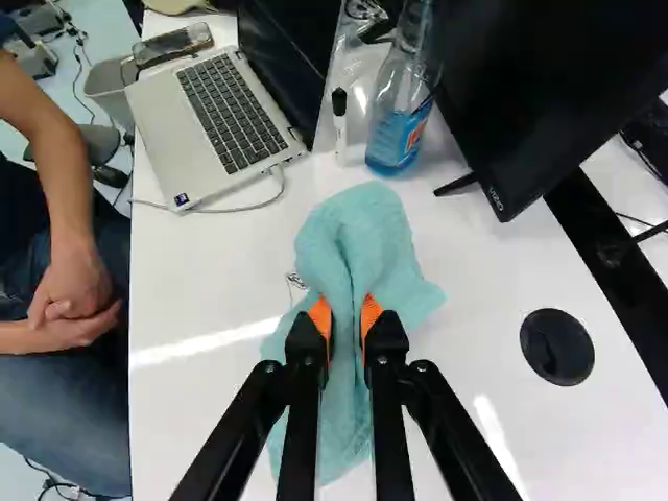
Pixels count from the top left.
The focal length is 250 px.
Seen from the camera, the spot at pixel column 420, row 404 lies at a depth of 0.12 m.
The z-distance from the camera to the marker at column 340, row 115 is 0.31 m.
Ranking the spray bottle at column 395, row 129 and the spot at pixel column 561, row 191 by depth, the farther comes out as the spot at pixel column 561, row 191.
